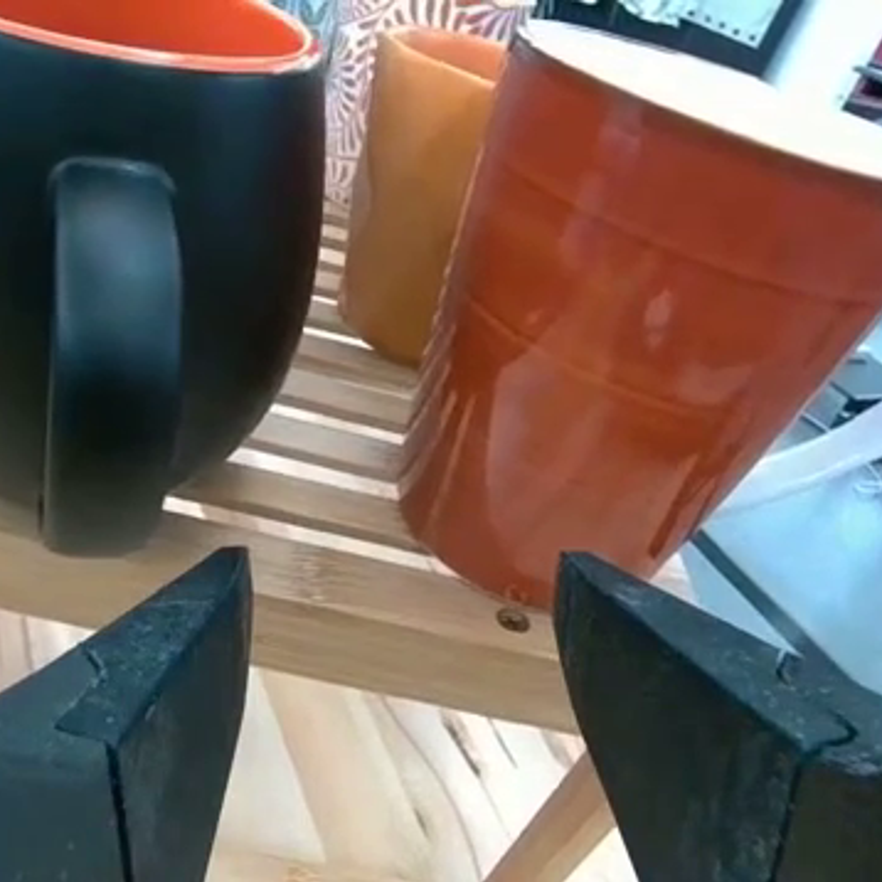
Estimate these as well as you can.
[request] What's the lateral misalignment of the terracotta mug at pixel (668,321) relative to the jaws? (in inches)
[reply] 2.1 in to the right or so.
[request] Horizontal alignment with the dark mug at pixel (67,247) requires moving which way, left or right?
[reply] Left, no doubt.
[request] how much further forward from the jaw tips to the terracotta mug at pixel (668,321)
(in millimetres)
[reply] 56 mm forward.
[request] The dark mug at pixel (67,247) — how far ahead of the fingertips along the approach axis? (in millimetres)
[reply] Estimated 24 mm.
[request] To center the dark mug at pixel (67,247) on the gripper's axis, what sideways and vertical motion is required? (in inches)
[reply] Move the gripper 2.0 in to the left and 1.7 in up.
